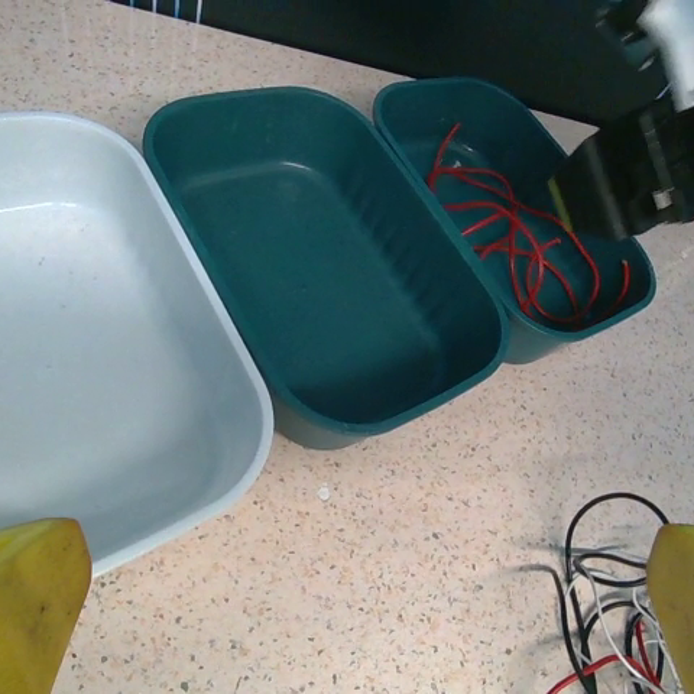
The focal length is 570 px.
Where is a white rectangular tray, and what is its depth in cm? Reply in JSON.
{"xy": [26, 331], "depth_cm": 31.2}
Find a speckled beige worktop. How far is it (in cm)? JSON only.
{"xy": [402, 506], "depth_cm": 34.0}
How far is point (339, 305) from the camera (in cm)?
39.2
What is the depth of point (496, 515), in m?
0.358
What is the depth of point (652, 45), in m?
0.286
